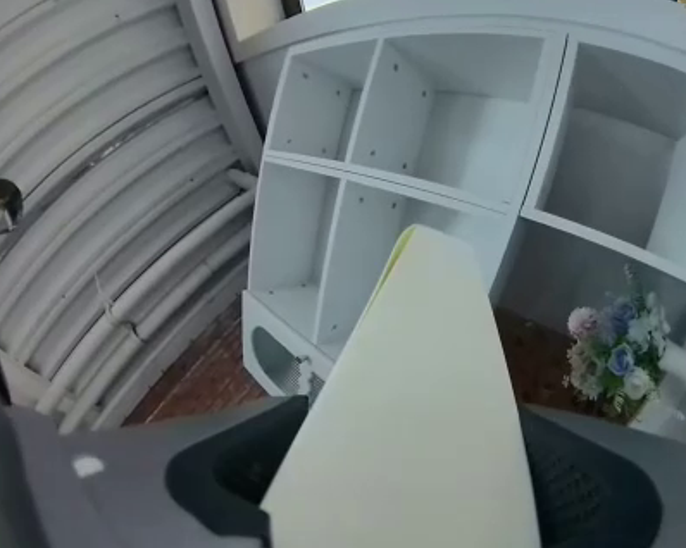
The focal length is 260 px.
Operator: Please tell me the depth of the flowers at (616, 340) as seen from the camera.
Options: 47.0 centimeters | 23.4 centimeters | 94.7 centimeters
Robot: 23.4 centimeters
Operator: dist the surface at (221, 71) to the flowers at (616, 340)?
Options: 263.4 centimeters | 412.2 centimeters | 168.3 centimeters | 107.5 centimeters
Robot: 168.3 centimeters
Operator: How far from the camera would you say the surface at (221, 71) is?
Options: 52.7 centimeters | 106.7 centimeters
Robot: 106.7 centimeters
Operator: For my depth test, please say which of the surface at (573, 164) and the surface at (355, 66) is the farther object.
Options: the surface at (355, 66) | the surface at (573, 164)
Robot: the surface at (355, 66)
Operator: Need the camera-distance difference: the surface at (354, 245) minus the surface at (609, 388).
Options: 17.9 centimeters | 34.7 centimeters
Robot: 34.7 centimeters
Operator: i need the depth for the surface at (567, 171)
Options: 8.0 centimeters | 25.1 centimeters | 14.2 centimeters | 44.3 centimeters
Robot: 44.3 centimeters
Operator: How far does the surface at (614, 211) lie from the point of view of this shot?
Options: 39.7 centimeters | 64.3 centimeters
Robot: 39.7 centimeters
